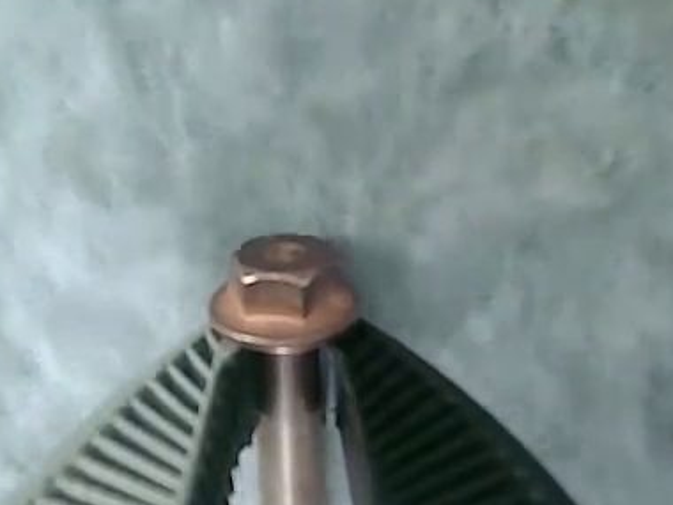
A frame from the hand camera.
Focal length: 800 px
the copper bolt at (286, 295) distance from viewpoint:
103mm
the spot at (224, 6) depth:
104mm
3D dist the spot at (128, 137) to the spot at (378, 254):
38mm
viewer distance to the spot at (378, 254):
113mm
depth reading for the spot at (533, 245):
112mm
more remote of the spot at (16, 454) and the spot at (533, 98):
The spot at (16, 454)
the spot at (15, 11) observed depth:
106mm
